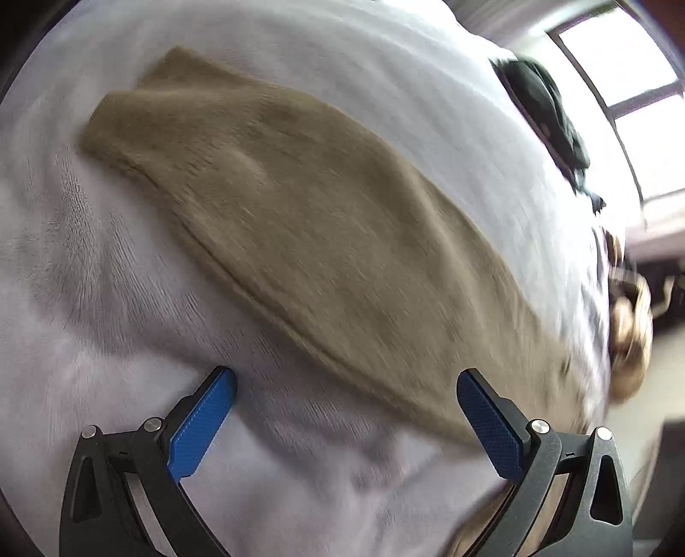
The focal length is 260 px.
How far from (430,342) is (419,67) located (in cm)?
21.0

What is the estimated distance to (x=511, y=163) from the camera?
0.18m

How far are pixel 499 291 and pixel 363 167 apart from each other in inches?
4.30

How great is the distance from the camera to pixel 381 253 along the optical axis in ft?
0.36

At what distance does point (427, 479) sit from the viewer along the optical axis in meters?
0.10

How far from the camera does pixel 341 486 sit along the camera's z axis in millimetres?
87

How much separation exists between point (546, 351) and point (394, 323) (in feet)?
0.57

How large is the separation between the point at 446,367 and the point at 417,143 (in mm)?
122

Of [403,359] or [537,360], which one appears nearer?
[403,359]

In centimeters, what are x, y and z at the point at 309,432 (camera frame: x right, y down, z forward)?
(-1.2, 5.4, 8.9)

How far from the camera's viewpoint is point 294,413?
0.09 m

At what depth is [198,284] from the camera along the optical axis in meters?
0.08

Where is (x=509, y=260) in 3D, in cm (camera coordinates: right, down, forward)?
(11.5, -2.0, 15.5)

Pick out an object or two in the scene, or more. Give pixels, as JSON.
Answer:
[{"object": "pale bedspread", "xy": [107, 300]}]

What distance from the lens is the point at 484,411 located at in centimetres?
7.8

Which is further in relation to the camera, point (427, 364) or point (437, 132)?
point (437, 132)

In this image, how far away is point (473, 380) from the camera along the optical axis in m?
0.09

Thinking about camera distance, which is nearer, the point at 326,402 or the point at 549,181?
the point at 326,402
